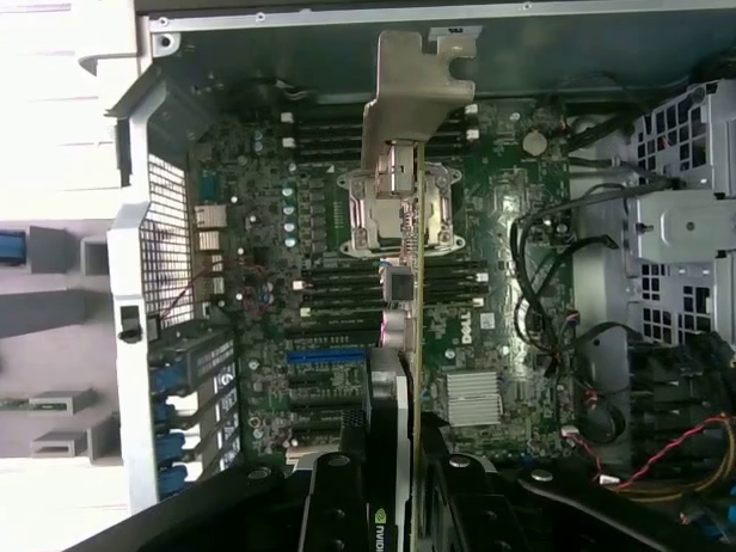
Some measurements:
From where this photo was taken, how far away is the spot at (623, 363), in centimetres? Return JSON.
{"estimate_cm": 41.0}

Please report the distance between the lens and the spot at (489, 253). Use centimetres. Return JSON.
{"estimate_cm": 39.4}

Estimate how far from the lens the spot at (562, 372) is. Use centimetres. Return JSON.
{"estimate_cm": 39.5}

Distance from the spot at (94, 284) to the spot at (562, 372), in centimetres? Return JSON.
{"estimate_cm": 41.0}

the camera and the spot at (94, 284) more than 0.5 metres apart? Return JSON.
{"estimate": false}

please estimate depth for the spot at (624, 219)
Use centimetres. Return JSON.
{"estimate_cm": 40.8}

